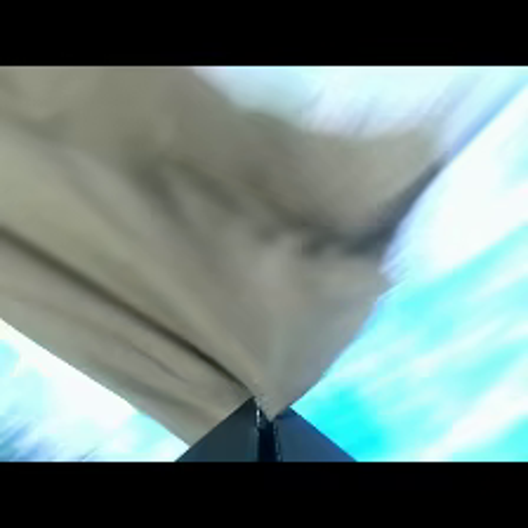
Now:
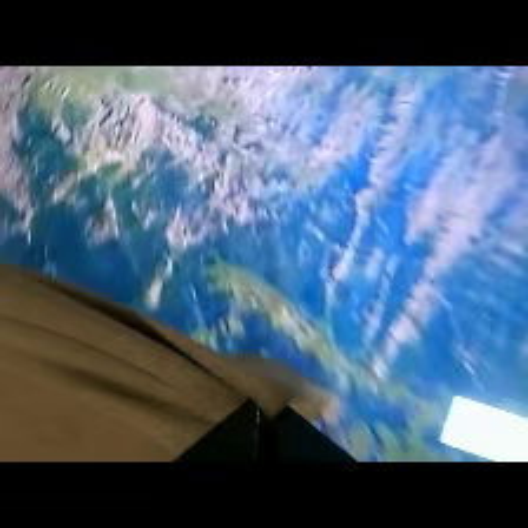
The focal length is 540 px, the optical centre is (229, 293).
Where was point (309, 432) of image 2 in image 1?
on the gripper
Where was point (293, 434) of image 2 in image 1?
on the gripper
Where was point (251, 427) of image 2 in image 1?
on the gripper
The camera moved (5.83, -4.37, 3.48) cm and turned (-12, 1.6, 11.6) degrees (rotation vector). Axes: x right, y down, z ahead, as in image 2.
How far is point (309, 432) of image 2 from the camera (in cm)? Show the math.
Same point in image 1: it moves with the camera, so can't triangulate
Depth: about 15.7 cm
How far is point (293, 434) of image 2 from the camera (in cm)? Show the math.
Same point in image 1: it moves with the camera, so can't triangulate
Depth: about 15.5 cm
